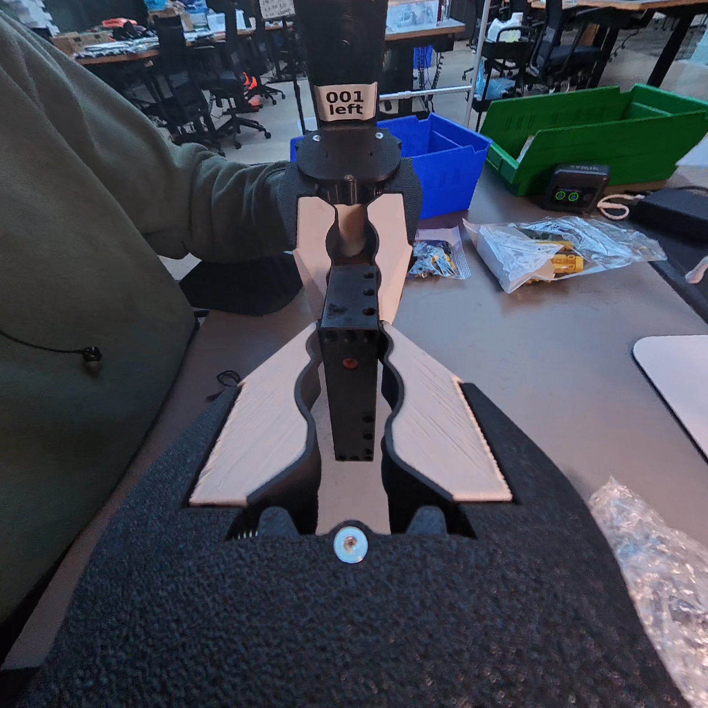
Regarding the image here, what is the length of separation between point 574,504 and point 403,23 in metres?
3.297

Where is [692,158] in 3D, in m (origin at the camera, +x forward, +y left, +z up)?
(0.199, -0.227, 0.132)

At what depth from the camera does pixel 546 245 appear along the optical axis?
37.4cm

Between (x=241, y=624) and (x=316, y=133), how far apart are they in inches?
10.17

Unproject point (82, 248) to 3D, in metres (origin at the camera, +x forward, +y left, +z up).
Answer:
(0.252, 0.230, 0.089)

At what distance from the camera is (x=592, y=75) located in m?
2.667

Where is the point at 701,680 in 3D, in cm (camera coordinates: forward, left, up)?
(13.2, -15.5, -14.5)

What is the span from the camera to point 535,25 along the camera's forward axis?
104.46 inches

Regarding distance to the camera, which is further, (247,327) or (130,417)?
(247,327)

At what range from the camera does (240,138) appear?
349.5cm

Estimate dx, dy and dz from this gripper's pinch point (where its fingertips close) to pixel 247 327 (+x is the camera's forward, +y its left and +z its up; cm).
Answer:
(22.4, 13.4, 1.9)

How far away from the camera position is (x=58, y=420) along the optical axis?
0.222 metres

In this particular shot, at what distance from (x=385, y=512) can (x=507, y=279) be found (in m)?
0.297

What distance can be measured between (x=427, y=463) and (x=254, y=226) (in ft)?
1.210

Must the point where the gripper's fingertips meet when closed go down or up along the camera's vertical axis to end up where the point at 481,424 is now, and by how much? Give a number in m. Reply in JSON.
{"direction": "down", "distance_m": 0.034}

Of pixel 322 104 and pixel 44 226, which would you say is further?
pixel 44 226

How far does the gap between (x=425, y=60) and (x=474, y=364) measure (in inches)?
201.91

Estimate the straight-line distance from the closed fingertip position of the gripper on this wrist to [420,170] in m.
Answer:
0.397

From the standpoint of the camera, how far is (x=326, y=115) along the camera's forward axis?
20.3 cm

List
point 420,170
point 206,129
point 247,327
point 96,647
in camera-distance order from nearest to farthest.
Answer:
point 96,647, point 247,327, point 420,170, point 206,129

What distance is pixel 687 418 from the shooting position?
247mm

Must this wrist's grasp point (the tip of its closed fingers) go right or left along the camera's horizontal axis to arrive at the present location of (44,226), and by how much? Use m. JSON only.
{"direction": "left", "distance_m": 0.239}

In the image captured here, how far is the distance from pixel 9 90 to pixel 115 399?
247mm

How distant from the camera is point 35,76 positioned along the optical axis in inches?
9.91

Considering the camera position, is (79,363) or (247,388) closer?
(247,388)

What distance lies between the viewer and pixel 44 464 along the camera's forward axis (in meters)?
0.213

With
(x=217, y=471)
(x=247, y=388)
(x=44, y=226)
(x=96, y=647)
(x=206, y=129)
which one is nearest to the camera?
(x=96, y=647)
